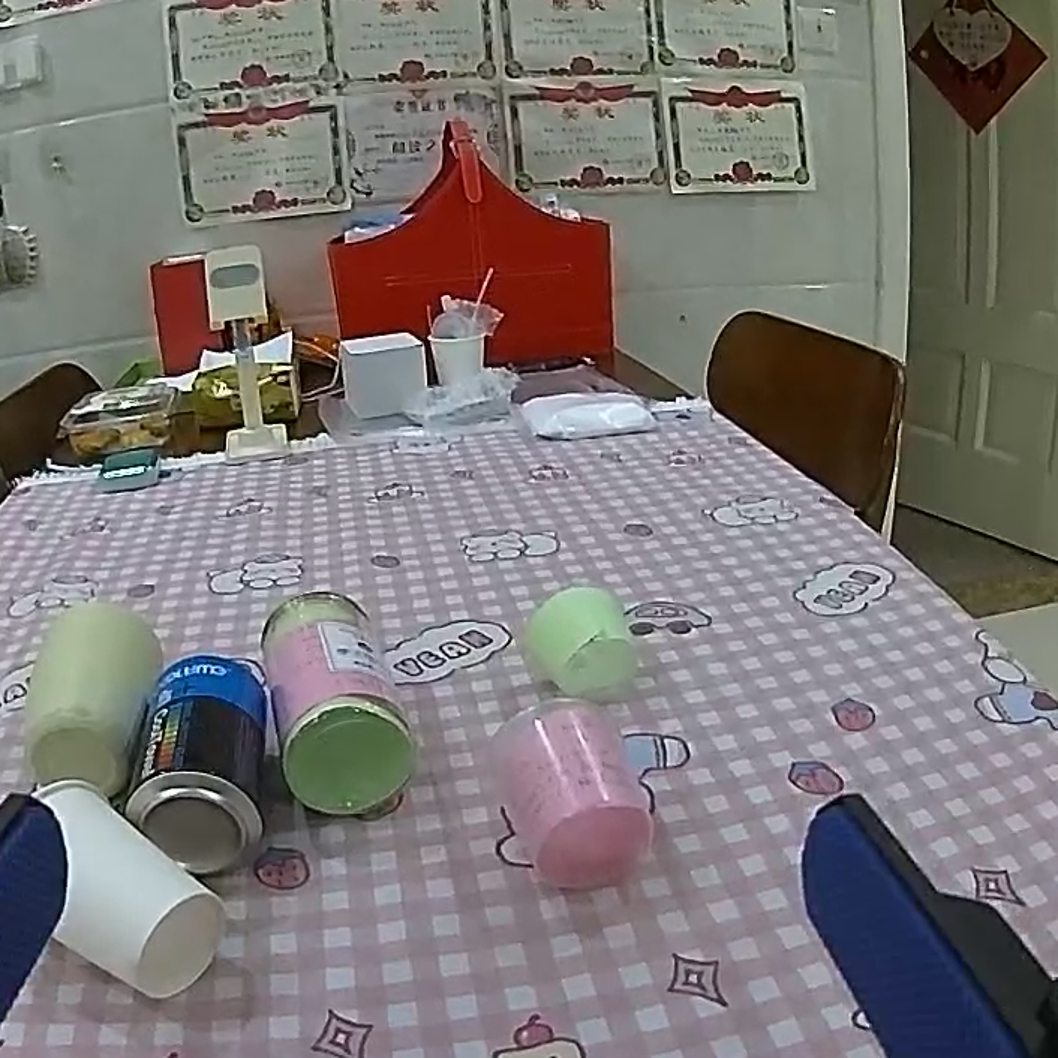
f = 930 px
With only the camera's flash as light, would the small green cup at [580, 640] receive less flash light than the white paper cup at [138, 917]? Answer in JSON. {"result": "yes"}
To make the small green cup at [580, 640]'s bounding box enclose the white paper cup at [138, 917] as well, do you extend it on the left or right side? Answer in JSON. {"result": "left"}
If a fog effect that thickens with distance were added to this image, which of the white paper cup at [138, 917] or the small green cup at [580, 640] would look more washed out? Answer in JSON. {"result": "the small green cup"}
From the camera's view, can you rule out the white paper cup at [138, 917] being to the right of the pink plastic cup at [571, 796]? Answer in JSON. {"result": "yes"}
